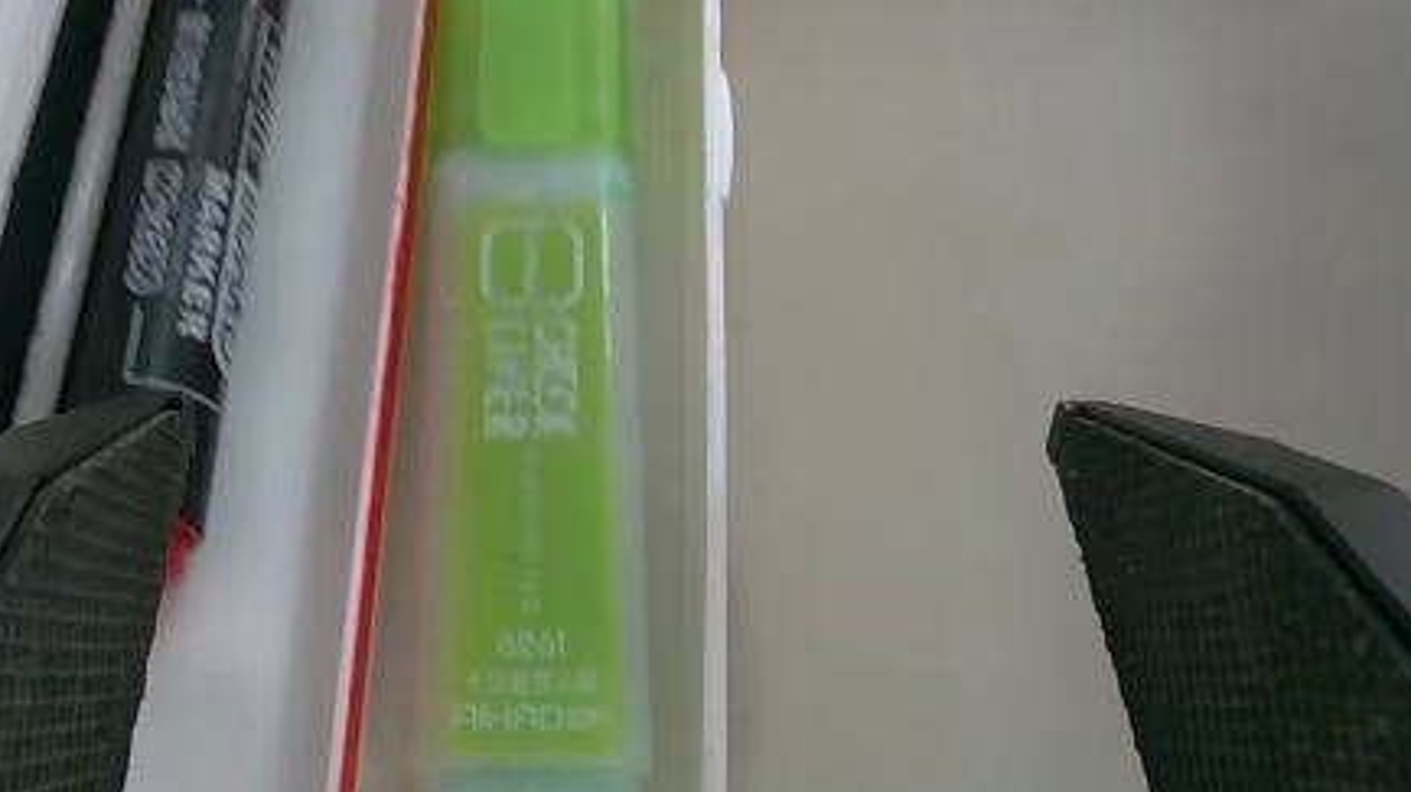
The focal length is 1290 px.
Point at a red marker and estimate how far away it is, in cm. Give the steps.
Location: (193, 145)
Edges: (118, 146), (262, 171)
Apparent size = √((262 - 118)² + (171 - 146)²) = 146 px
Actual size ≈ 1.7 cm
Distance from the camera = focal length · actual size / apparent size = 1290 · 1.7 / 146 = 15.0 cm
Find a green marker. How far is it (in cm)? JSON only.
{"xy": [536, 516], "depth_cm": 14.2}
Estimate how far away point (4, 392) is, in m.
0.15
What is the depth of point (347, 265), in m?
0.16
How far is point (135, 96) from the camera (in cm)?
16.0
